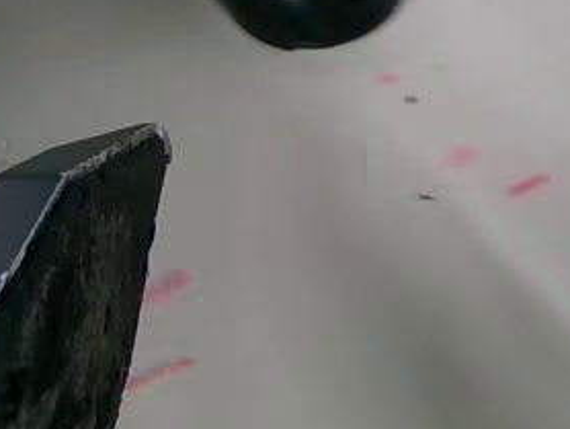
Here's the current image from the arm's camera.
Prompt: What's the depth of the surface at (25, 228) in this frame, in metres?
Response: 0.068 metres

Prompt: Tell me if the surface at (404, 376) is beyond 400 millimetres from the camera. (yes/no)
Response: no

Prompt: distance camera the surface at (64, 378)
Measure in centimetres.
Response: 7.3 centimetres

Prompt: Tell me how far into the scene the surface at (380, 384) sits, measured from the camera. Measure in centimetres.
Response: 17.8 centimetres

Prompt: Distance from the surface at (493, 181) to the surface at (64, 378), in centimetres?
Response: 15.1 centimetres

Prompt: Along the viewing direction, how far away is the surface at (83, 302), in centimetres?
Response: 7.7 centimetres

